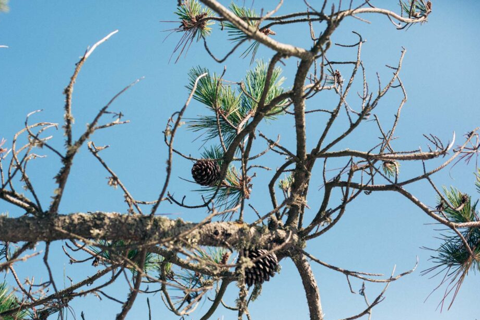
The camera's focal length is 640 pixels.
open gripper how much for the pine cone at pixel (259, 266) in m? Approximately 0.08 metres.
